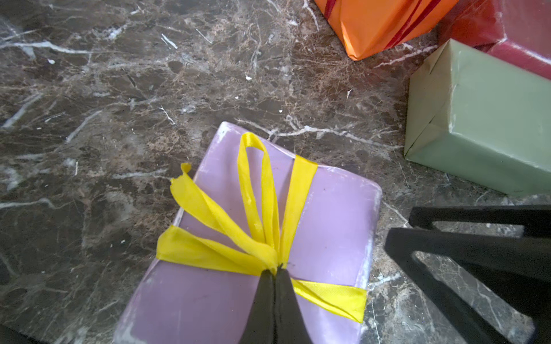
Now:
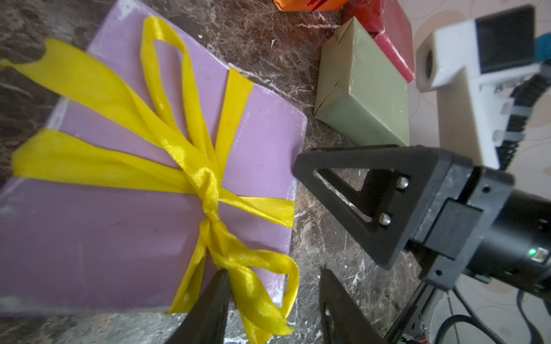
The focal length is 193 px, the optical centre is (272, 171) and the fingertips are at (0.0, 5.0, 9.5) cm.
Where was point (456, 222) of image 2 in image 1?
out of view
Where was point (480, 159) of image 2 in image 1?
out of view
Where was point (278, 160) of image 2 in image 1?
[346, 240]
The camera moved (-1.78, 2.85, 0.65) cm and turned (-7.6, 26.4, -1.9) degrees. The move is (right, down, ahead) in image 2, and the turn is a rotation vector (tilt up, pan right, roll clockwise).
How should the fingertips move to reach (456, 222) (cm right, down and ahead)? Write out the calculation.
Match in image 1: out of view, so can't triangulate
Depth ≈ 9.6 cm
Right of the camera = (x − centre x) × depth ÷ focal length = (456 − 272) × 9.6 ÷ 193 = 9.2 cm
Down from the camera = (y − centre y) × depth ÷ focal length = (222 − 171) × 9.6 ÷ 193 = 2.5 cm
Offset = (right, down, depth) − fingertips = (9.2, 2.5, 9.6) − (0.0, 5.0, 9.5) = (9.2, -2.5, 0.1) cm
If I closed now, would that point be between the fingertips? no
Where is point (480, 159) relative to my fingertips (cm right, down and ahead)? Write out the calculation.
Match in image 1: out of view, so can't triangulate
Depth ≈ 10.9 cm
Right of the camera = (x − centre x) × depth ÷ focal length = (480 − 272) × 10.9 ÷ 193 = 11.7 cm
Down from the camera = (y − centre y) × depth ÷ focal length = (159 − 171) × 10.9 ÷ 193 = -0.7 cm
Offset = (right, down, depth) − fingertips = (11.7, -0.7, 10.9) − (0.0, 5.0, 9.5) = (11.7, -5.7, 1.4) cm
If I closed now, would that point be between the fingertips? no
